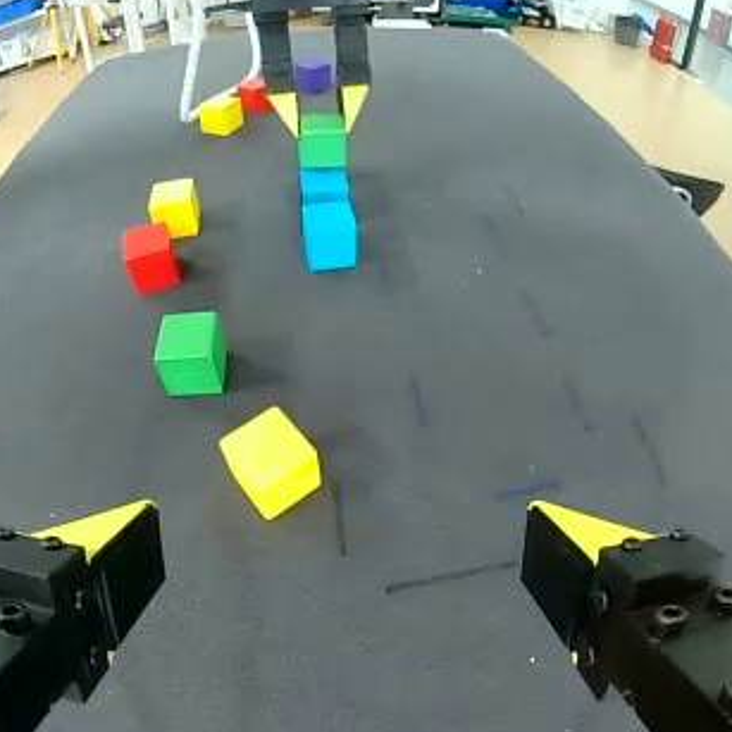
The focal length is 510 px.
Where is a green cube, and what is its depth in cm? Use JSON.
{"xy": [189, 344], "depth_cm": 23.2}
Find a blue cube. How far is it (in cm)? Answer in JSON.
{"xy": [327, 220], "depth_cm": 30.0}
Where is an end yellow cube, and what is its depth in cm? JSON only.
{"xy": [220, 118], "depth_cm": 43.4}
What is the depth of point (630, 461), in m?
0.221
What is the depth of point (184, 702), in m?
0.149
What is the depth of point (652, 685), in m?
0.048
